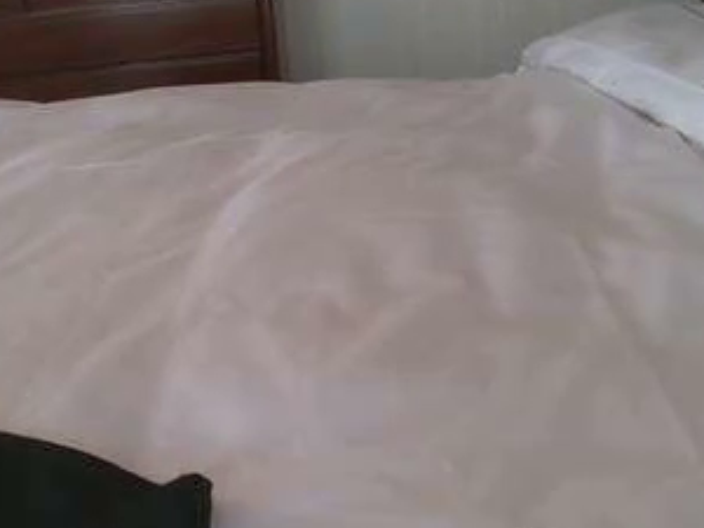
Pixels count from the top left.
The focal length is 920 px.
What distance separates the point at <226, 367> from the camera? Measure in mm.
The depth is 497 mm.
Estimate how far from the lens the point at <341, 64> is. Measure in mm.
Roughly 3348 mm.
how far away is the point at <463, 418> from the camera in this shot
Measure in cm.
The depth is 44.0 cm.
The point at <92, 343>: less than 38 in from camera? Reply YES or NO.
YES
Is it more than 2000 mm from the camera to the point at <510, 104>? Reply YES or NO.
NO
